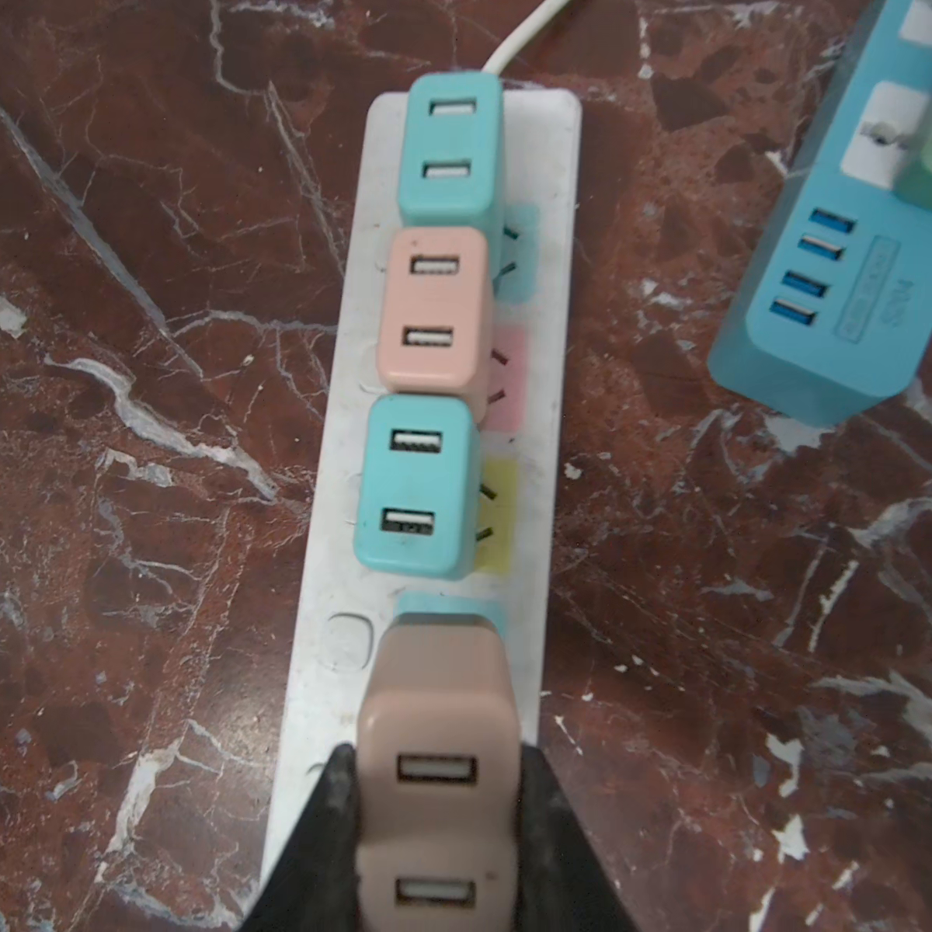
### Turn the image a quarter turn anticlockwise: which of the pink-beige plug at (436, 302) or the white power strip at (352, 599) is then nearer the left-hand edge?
The pink-beige plug.

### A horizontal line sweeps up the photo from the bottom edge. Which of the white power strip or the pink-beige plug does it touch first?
The white power strip.

